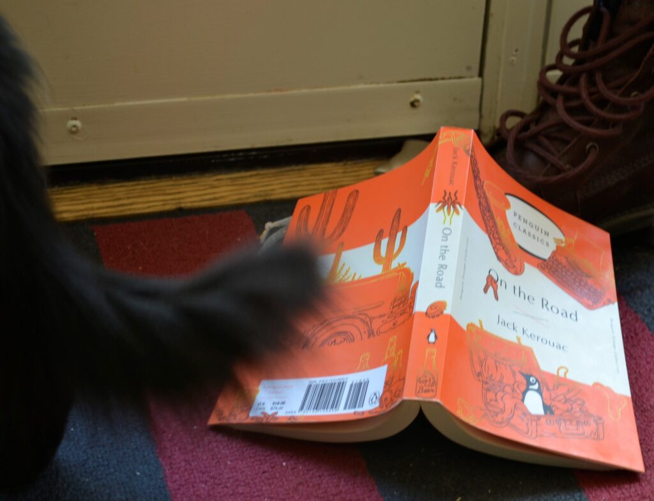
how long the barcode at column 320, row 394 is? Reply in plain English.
A ruler laid along the barcode at column 320, row 394 would read about 7.7 cm.
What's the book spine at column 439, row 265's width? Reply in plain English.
The width across the book spine at column 439, row 265 works out to 2.1 cm.
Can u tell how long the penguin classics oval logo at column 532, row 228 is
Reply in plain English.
Judging from the image, the penguin classics oval logo at column 532, row 228 is about 5.0 cm long.
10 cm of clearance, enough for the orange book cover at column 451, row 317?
Nope
